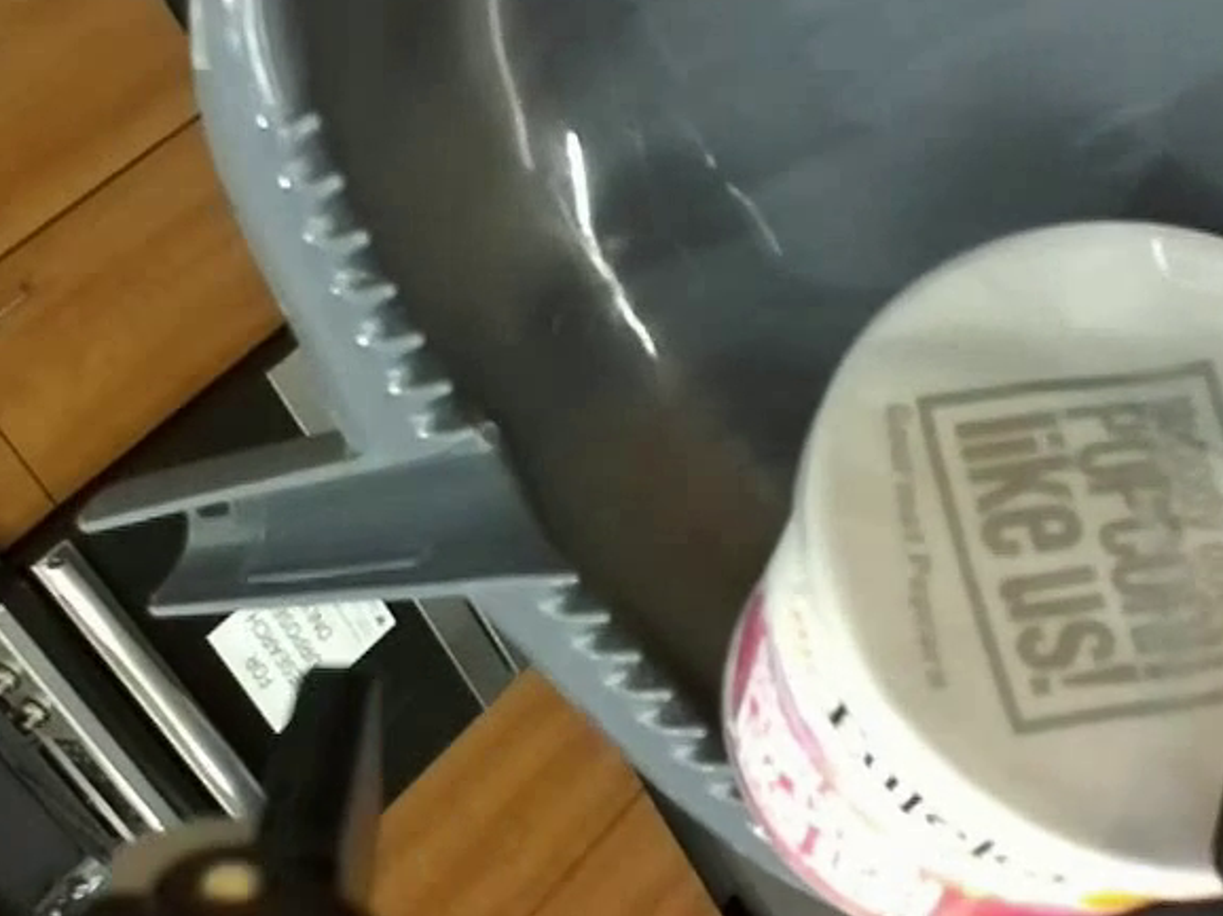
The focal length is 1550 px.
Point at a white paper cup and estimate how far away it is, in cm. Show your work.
Position in the image: (1175, 498)
Endpoints: (1030, 233), (1181, 901)
Apparent size = √((1181 − 1030)² + (901 − 233)²) = 685 px
Actual size ≈ 8.2 cm
Distance from the camera = focal length × actual size ÷ apparent size = 1550 × 8.2 ÷ 685 = 18.6 cm
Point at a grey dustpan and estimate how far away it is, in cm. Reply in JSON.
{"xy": [961, 34], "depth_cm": 21.8}
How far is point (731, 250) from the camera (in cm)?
26.6
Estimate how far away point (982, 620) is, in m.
0.172
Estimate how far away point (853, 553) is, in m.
0.173
